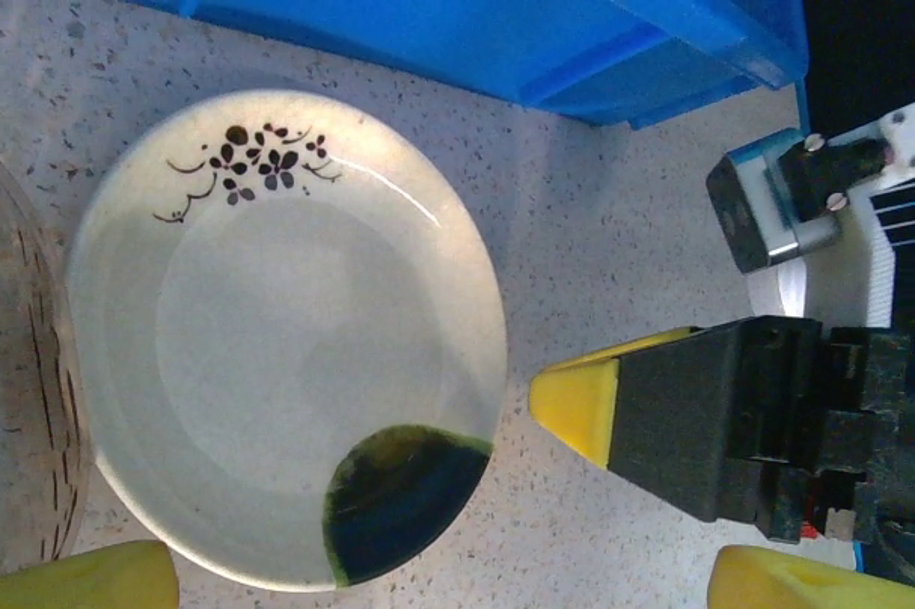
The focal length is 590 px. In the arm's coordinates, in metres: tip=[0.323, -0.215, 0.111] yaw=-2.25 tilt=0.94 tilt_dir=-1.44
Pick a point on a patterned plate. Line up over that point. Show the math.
Patterned plate: pixel (287, 309)
Spot straight below the gripper: (206, 522)
Gap right in the image ≈ 0.023 m
Gap up in the image ≈ 0.065 m
Image right, in the arm's axes = (cos(yaw), sin(yaw)) = (cos(-2.25), sin(-2.25)) = (-0.628, -0.778)
Image up, in the arm's axes = (-sin(yaw), cos(yaw)) = (0.778, -0.628)
Move = gap right × image right + gap up × image up = 0.023 × (-0.628, -0.778) + 0.065 × (0.778, -0.628) = (0.036, -0.059) m
Target = tip + move = (0.323, -0.215) + (0.036, -0.059) = (0.359, -0.274) m
Distance to move = √(0.036² + (-0.059)²) = 0.069 m
Lined up to begin with (within 0.02 m)? 0.069 ≥ 0.02, so no
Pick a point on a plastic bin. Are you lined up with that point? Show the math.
Plastic bin: pixel (599, 61)
Spot straight below the gripper: (206, 522)
Gap right in the image ≈ 0.116 m
Gap up in the image ≈ 0.168 m
Image right, in the arm's axes = (cos(yaw), sin(yaw)) = (cos(-2.25), sin(-2.25)) = (-0.628, -0.778)
Image up, in the arm's axes = (-sin(yaw), cos(yaw)) = (0.778, -0.628)
Move = gap right × image right + gap up × image up = 0.116 × (-0.628, -0.778) + 0.168 × (0.778, -0.628) = (0.058, -0.196) m
Target = tip + move = (0.323, -0.215) + (0.058, -0.196) = (0.381, -0.411) m
Distance to move = √(0.058² + (-0.196)²) = 0.204 m
Lined up (within 0.02 m)? 0.204 ≥ 0.02, so no
